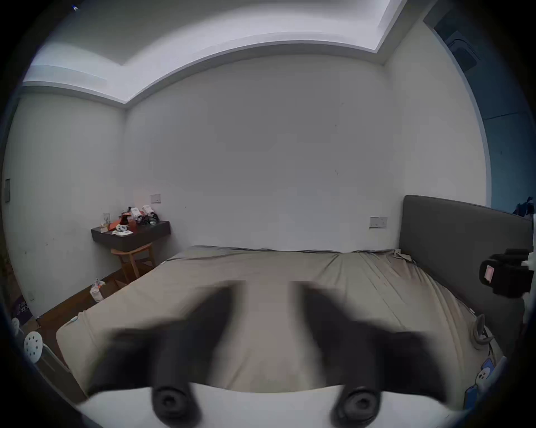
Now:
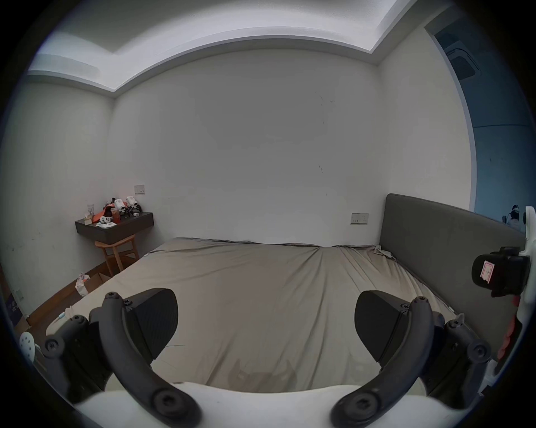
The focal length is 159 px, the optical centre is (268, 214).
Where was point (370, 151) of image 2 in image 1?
[385, 152]
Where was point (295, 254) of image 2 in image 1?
[314, 261]
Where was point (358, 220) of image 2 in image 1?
[376, 224]
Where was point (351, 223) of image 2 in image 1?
[370, 227]
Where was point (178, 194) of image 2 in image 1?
[195, 202]
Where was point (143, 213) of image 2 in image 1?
[160, 221]
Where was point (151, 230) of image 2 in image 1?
[168, 239]
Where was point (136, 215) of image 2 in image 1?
[152, 223]
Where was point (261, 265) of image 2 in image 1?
[281, 273]
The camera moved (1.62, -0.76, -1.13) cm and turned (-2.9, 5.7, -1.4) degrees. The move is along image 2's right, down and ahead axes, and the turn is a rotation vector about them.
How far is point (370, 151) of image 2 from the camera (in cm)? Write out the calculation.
Same point in image 1: (385, 152)
Lens distortion: too large to triangulate
Depth ≈ 112.7 cm
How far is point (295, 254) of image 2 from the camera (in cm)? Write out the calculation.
Same point in image 1: (314, 261)
Lens distortion: small
With the camera's turn undone = (314, 261) rotated by (2.9, -5.7, 1.4) degrees = (296, 252)
Disparity in y = 252 - 254 = -2 px, too small to triangulate
Depth ≈ 117.0 cm
